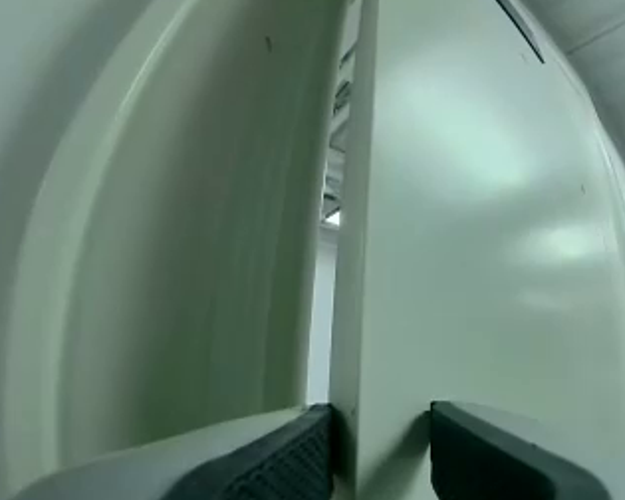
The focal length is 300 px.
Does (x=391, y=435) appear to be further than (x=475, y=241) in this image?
No

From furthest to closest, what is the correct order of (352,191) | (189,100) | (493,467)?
(189,100), (352,191), (493,467)

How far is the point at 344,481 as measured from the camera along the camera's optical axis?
3.25 inches

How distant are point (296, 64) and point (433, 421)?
20.2cm

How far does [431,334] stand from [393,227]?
0.04 m

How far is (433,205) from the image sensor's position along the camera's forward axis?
0.365 feet

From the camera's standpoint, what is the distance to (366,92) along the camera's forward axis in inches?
4.50

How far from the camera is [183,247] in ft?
0.40

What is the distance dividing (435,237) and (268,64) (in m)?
0.14

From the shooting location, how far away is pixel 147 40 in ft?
0.45

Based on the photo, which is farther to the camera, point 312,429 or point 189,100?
point 189,100

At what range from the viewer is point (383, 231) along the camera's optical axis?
10.1cm

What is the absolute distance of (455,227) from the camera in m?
0.11

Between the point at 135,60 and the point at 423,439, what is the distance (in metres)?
0.21

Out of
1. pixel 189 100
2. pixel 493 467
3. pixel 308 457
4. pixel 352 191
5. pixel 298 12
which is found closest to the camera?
pixel 493 467

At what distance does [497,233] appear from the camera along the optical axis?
124 mm

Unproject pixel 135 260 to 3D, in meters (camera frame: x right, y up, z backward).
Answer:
(-0.069, -0.004, -0.113)

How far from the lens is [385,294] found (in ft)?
0.32

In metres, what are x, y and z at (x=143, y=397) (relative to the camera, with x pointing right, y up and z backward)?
(-0.067, -0.056, -0.105)

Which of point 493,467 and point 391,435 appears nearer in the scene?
point 493,467

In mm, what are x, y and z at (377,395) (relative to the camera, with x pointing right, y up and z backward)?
(20, -47, -88)

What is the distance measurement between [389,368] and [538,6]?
1618 mm

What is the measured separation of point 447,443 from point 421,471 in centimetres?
2.4
